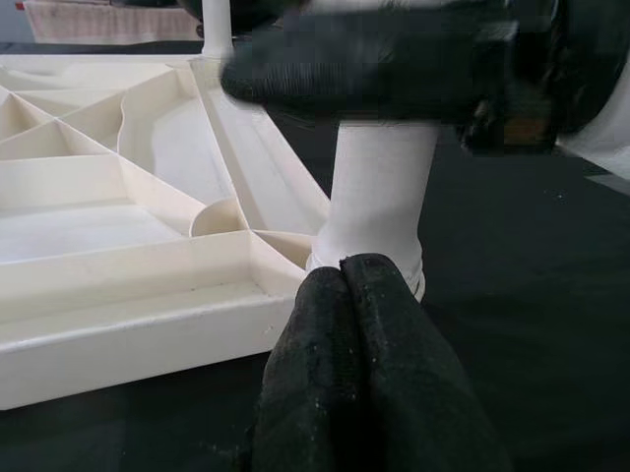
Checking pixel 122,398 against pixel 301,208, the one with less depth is pixel 122,398.
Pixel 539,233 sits 29.1 centimetres from the camera.
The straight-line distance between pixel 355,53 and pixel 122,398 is 15.4 centimetres.
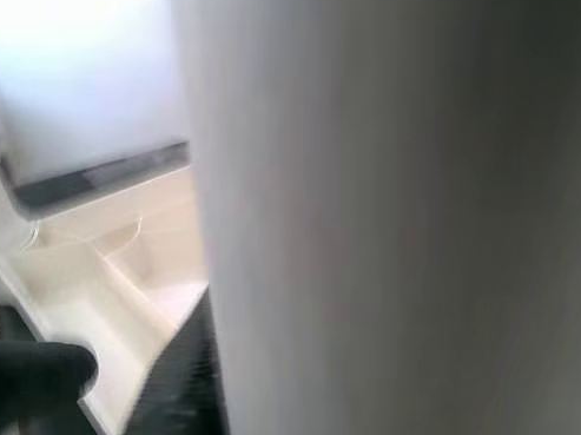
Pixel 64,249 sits 30.9 centimetres from the camera.
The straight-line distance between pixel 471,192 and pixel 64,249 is 31.0 centimetres.
